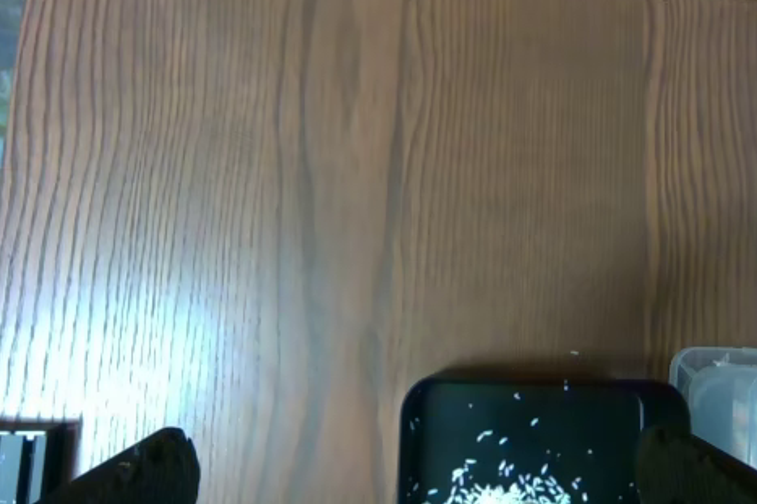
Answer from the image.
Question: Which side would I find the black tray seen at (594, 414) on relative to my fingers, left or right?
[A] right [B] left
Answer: [A]

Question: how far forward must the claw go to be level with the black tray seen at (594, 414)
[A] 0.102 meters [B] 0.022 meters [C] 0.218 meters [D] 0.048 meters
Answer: [C]

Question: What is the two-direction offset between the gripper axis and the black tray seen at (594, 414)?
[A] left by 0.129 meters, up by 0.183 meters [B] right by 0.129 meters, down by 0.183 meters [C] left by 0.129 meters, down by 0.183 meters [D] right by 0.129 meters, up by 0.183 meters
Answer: [B]

